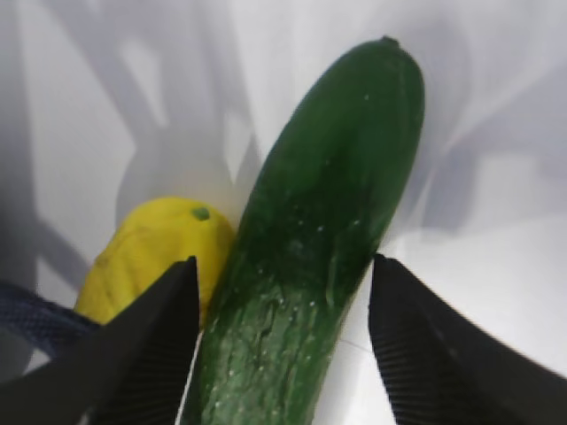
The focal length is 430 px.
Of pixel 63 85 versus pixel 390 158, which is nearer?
pixel 390 158

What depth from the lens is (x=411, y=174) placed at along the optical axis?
13.4cm

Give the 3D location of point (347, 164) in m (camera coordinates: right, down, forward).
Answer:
(0.016, -0.008, 0.111)

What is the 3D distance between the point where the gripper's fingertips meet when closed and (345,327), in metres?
0.043

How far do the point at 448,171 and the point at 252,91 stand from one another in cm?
6.9

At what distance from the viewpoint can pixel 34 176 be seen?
0.645 ft

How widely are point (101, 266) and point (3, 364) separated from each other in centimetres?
14.5

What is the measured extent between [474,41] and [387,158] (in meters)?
0.042

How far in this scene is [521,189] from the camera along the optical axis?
0.123 metres

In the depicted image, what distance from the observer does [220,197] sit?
161 mm

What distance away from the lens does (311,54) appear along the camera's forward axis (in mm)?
138

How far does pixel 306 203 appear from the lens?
0.372 feet

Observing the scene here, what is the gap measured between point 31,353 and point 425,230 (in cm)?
20.4

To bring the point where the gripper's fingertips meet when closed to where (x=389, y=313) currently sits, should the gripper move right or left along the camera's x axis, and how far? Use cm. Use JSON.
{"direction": "right", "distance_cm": 2.5}

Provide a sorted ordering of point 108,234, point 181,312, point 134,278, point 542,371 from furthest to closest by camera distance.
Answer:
point 108,234 > point 134,278 > point 181,312 > point 542,371

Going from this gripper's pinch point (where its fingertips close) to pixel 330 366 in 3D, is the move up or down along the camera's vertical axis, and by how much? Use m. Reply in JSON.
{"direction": "down", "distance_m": 0.036}

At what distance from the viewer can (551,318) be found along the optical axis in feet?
0.414

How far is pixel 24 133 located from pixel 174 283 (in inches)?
5.44

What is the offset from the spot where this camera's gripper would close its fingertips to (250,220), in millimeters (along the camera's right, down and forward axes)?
(-9, -19, 3)

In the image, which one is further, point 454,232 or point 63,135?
point 63,135

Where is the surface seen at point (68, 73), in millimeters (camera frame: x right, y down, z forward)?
(-88, -50, 178)

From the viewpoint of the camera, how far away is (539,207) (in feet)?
0.400

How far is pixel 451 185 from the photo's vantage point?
13.0 centimetres

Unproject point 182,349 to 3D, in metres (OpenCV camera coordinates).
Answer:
(-0.025, 0.036, 0.104)

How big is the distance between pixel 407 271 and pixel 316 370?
0.131ft

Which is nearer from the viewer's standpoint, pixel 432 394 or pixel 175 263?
pixel 432 394

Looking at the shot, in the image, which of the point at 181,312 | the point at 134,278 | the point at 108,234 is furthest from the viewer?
the point at 108,234
